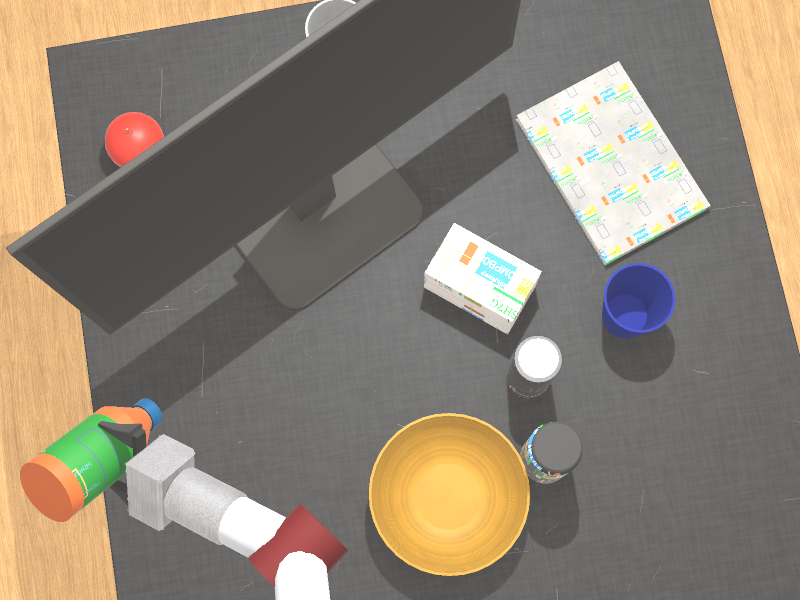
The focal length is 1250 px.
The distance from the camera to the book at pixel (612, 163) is five feet.
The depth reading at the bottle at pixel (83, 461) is four feet.
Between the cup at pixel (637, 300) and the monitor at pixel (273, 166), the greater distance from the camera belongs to the cup.
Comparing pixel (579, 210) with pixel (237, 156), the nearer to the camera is pixel (237, 156).
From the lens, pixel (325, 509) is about five feet away.
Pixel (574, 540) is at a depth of five feet.
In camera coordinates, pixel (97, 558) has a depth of seven feet.
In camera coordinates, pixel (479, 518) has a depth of five feet.
